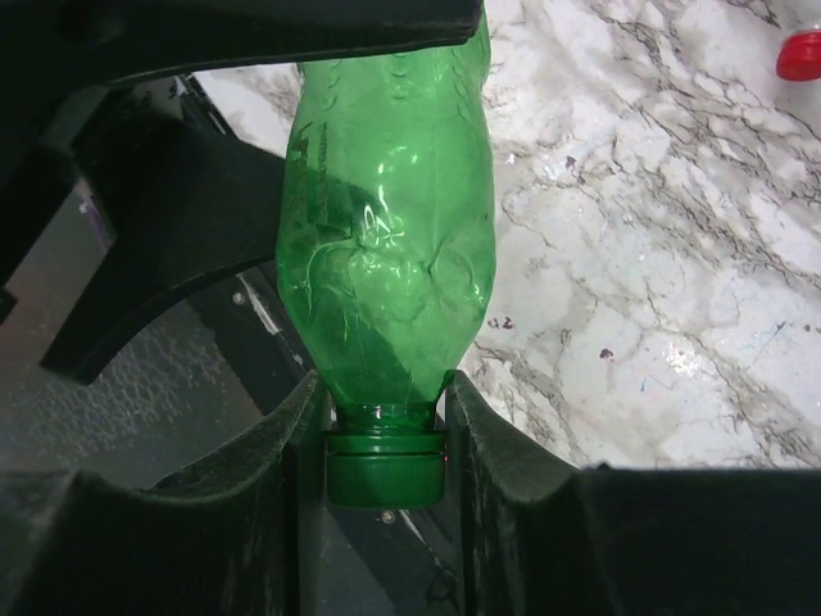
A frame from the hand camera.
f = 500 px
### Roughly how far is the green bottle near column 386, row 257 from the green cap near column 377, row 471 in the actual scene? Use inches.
1.9

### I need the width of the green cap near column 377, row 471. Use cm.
1.6

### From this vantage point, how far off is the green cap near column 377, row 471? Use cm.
11.4

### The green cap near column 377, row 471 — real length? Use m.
0.028

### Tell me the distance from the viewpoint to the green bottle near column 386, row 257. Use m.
0.114

